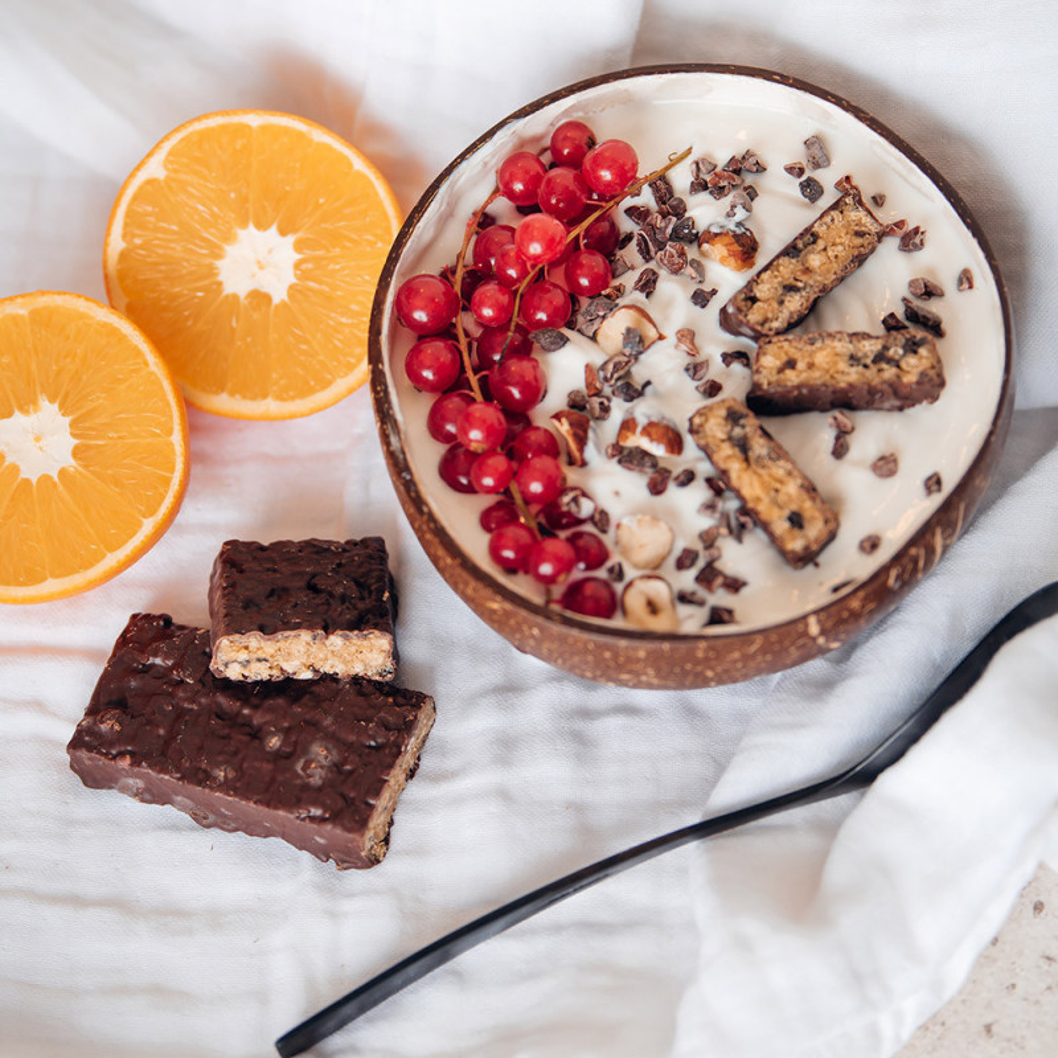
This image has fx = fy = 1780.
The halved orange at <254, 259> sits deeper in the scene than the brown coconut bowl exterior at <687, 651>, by 8.6 cm.
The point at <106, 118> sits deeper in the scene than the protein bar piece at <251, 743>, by 6.0 cm.
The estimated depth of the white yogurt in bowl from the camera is 37.3 cm.
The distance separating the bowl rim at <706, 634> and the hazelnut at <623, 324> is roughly 7.2 cm.
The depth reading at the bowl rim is 34.6 cm.
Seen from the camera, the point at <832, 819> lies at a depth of 39.0 cm.
